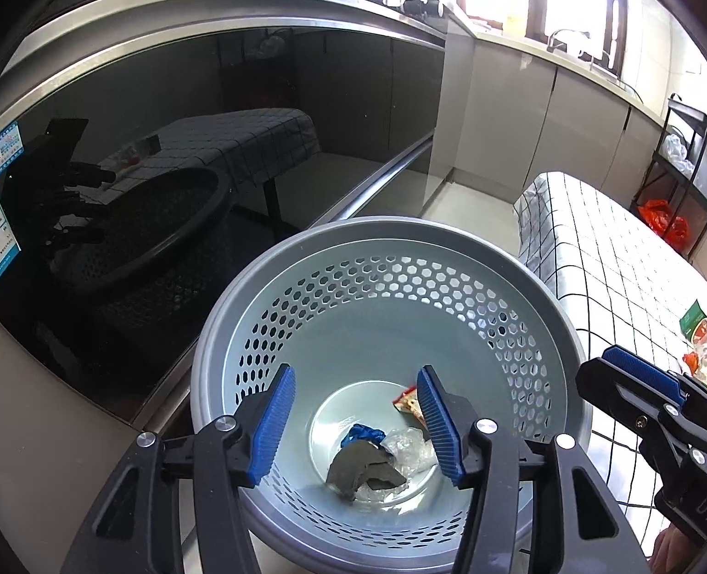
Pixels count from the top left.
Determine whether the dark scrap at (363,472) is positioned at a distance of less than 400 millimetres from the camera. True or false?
True
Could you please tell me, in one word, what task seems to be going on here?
Cleaning
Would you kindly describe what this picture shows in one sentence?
A gripper with blue pads is held over a grey perforated bin containing a few scraps and wrappers, in a kitchen with a table covered by a white checked cloth.
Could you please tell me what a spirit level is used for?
Checking that surfaces are level
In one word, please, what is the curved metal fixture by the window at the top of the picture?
Faucet
